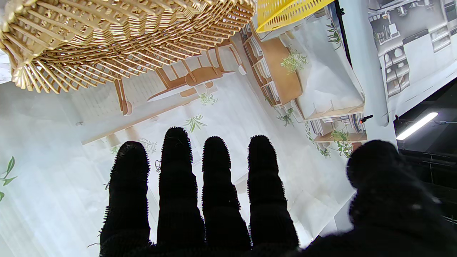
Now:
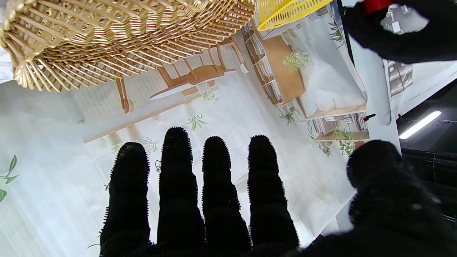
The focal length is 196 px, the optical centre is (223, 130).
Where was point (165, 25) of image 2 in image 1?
[164, 26]
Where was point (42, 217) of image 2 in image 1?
[40, 219]
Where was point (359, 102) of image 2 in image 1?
[357, 103]
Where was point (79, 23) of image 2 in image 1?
[78, 25]
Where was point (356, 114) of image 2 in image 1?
[354, 115]
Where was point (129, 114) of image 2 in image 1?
[127, 115]
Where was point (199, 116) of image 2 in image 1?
[197, 117]
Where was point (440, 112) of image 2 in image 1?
[436, 114]
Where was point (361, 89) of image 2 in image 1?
[358, 90]
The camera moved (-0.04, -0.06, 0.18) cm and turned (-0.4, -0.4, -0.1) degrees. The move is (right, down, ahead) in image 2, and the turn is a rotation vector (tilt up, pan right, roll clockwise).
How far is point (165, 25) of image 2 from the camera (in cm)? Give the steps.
Same point in image 1: (164, 26)
Lens distortion: small
Without the rotation = (164, 26) rotated by (0.4, 0.4, 0.1) degrees = (165, 24)
Parallax in y = 24 - 25 = -1 px, too small to triangulate
Depth by eye ≈ 34.1 cm
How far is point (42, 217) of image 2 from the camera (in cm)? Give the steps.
Same point in image 1: (40, 219)
Lens distortion: small
Without the rotation = (40, 219) rotated by (0.4, 0.4, 0.1) degrees = (43, 216)
Parallax in x = 43 - 42 = 1 px, too small to triangulate
Depth by eye ≈ 52.4 cm
